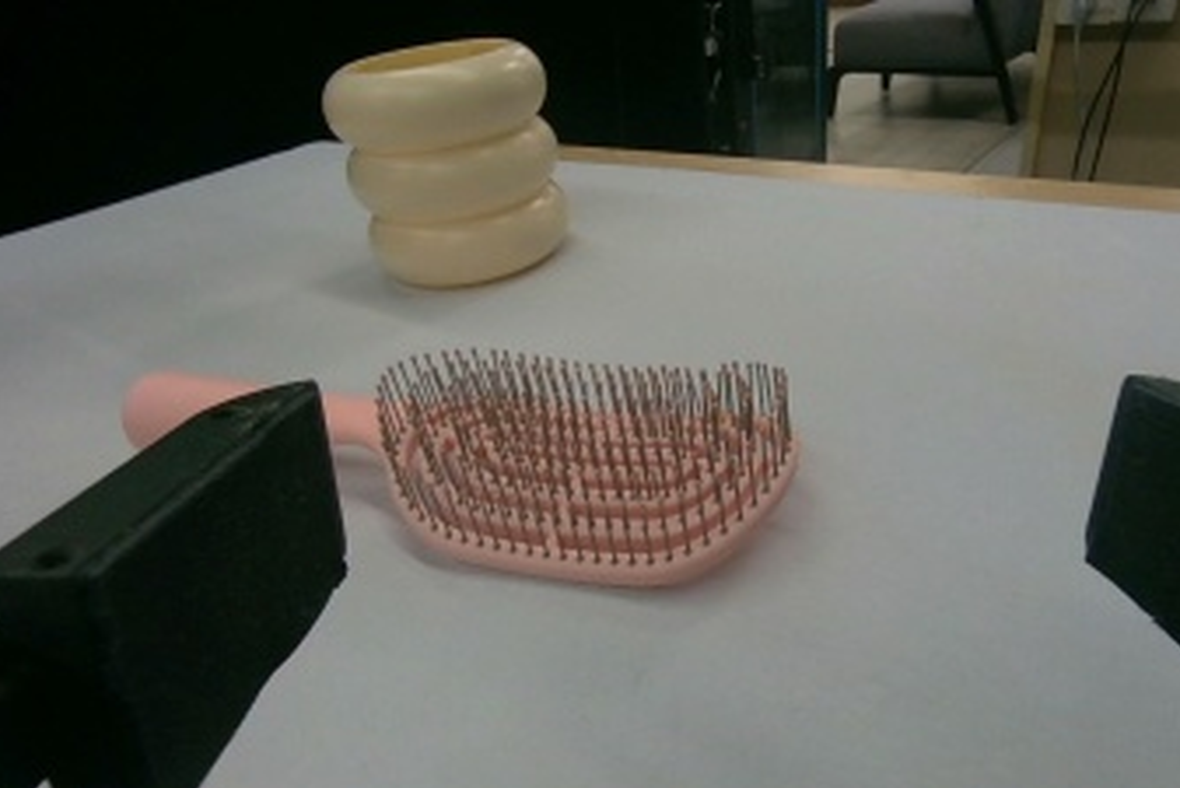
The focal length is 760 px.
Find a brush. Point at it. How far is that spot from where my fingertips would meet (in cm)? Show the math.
Where the fingertips would meet: at (721, 464), depth ≈ 11.2 cm
Brush: at (597, 464), depth ≈ 21.2 cm
Forward = object depth - fingertip depth = 21.2 - 11.2 = 10.0 cm
Right of the fingertips ≈ -2.6 cm
Down from the fingertips ≈ 0.6 cm
Distance = sqrt(forward^2 + right^2 + down^2) = sqrt(10.0^2 + (-2.6)^2 + 0.6^2) = 10.3 cm
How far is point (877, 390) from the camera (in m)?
0.254
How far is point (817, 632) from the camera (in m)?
0.174
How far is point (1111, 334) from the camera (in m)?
0.266
